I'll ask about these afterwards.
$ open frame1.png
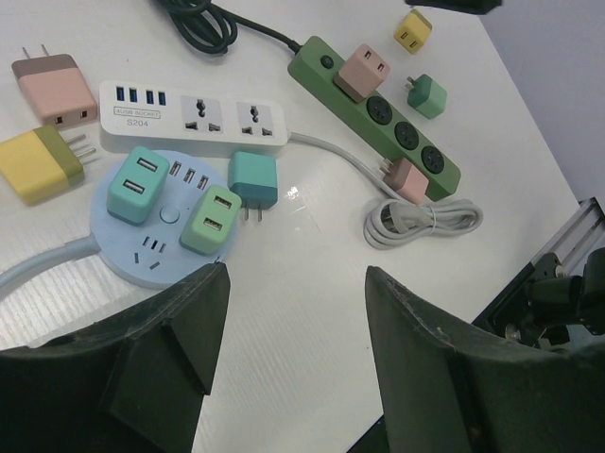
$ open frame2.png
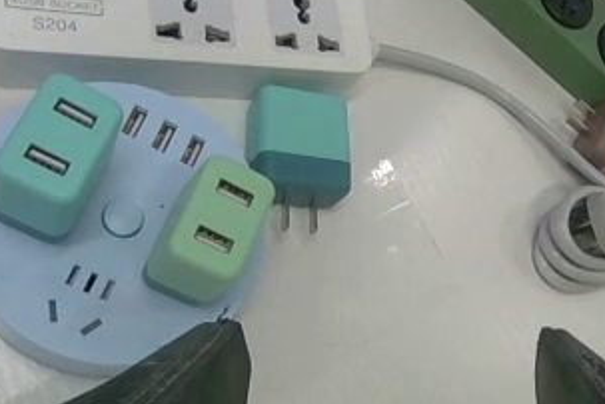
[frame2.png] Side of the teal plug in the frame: left.
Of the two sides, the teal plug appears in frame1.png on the left.
